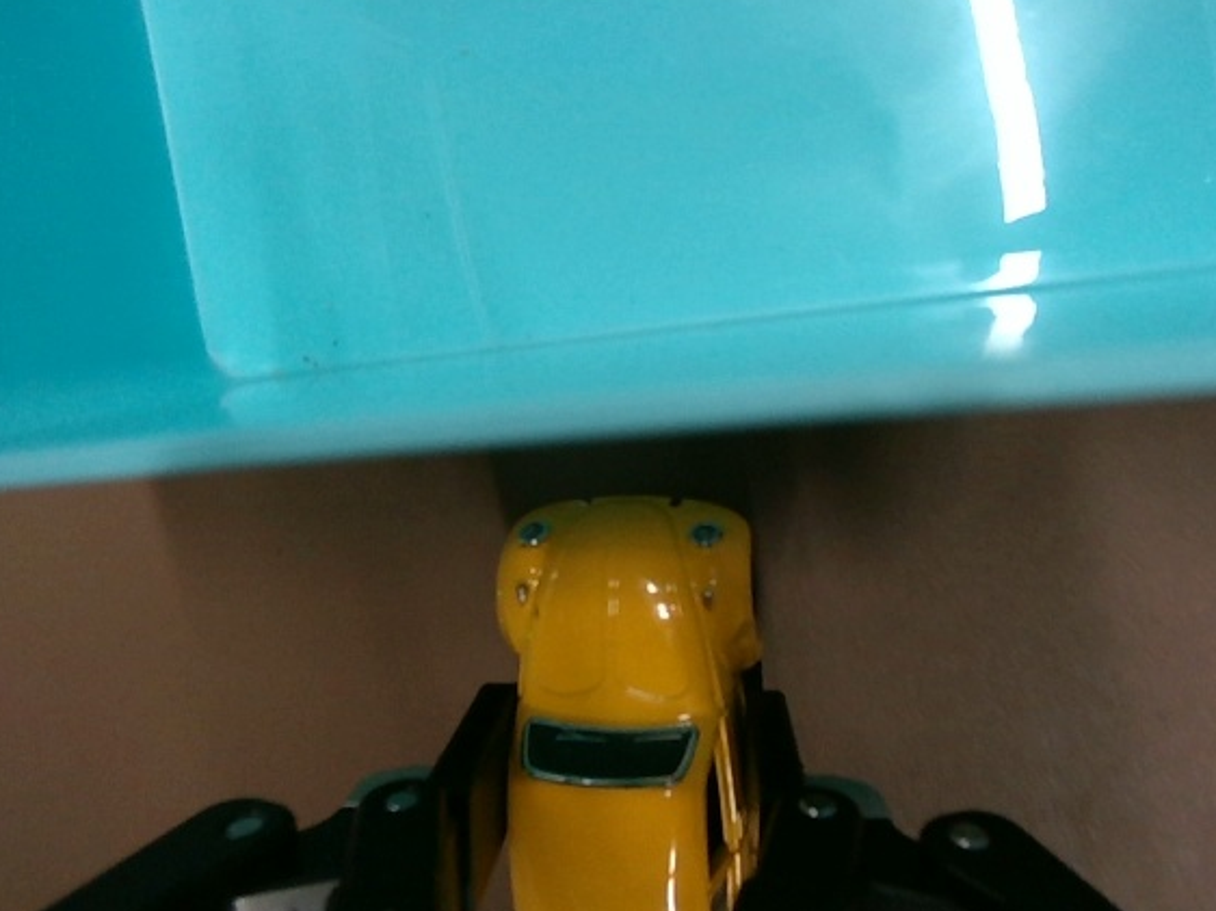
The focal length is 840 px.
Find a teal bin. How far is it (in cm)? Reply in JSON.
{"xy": [397, 185], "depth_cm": 19.1}
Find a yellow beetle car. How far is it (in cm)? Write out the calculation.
Location: (626, 606)
Edge pixels: (516, 728), (745, 728)
Size in pixels = 745 − 516 = 229 px
True size ≈ 4.0 cm
Depth = focal length × true size ÷ size in pixels = 840 × 4.0 ÷ 229 = 14.7 cm
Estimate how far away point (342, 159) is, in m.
0.193
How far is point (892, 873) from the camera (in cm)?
11.0
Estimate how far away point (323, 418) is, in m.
0.179
